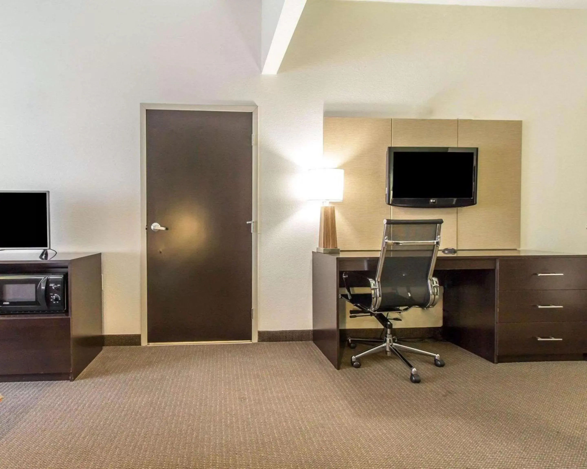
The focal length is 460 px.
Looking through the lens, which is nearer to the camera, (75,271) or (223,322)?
(75,271)

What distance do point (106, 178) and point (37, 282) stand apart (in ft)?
3.50

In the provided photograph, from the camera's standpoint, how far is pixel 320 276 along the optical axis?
12.0 ft

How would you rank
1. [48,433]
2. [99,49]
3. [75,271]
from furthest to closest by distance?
[99,49] > [75,271] > [48,433]

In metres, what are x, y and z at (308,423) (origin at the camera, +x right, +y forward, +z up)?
(0.08, 2.35, -0.96)

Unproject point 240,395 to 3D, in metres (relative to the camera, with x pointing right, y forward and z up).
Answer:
(-0.31, 2.74, -0.95)

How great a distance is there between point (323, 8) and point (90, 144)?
222 cm

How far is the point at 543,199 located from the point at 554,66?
1.19 meters

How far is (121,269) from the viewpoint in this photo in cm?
381

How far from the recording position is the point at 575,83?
416 cm

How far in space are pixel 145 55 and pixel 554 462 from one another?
3.81 metres

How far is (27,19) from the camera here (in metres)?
3.64

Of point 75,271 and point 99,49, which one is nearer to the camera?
point 75,271

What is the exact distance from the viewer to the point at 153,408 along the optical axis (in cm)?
254

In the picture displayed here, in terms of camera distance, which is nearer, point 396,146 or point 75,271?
point 75,271

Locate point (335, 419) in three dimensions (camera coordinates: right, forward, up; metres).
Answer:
(0.22, 2.39, -0.95)

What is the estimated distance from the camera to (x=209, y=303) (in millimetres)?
3898

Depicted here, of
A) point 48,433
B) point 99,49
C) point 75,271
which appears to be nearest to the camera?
point 48,433

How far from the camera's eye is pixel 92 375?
10.2ft

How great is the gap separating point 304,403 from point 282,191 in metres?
1.88

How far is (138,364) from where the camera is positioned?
336 cm

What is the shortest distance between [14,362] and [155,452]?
153 cm

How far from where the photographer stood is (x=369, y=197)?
3924mm
